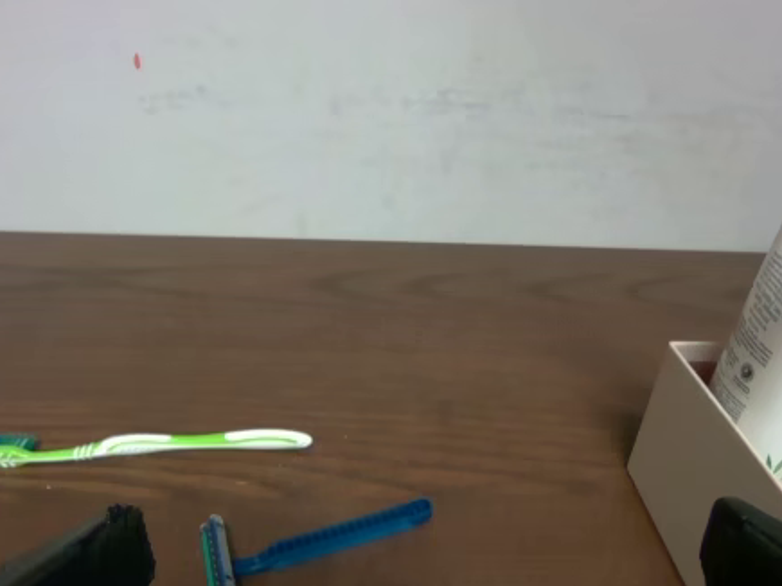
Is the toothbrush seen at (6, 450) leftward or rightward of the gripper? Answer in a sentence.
The toothbrush seen at (6, 450) lies to the gripper's left.
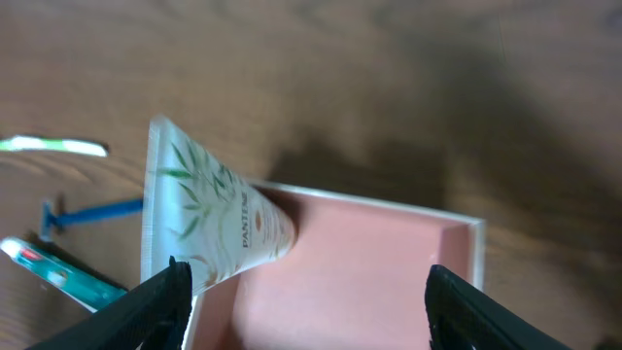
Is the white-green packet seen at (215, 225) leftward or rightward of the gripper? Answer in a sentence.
The white-green packet seen at (215, 225) lies to the gripper's left.
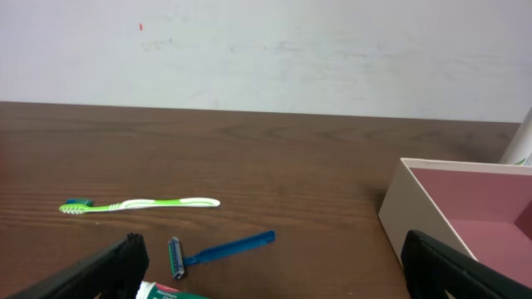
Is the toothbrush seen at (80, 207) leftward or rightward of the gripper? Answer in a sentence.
The toothbrush seen at (80, 207) lies to the gripper's left.
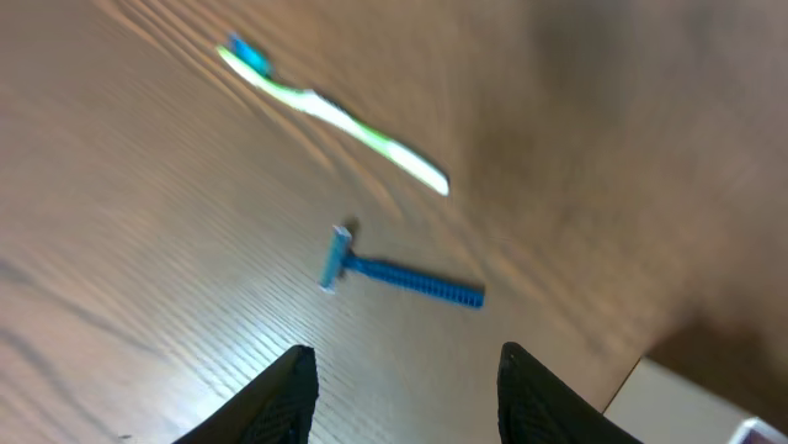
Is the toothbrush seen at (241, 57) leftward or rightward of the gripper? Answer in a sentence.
The toothbrush seen at (241, 57) lies to the gripper's left.
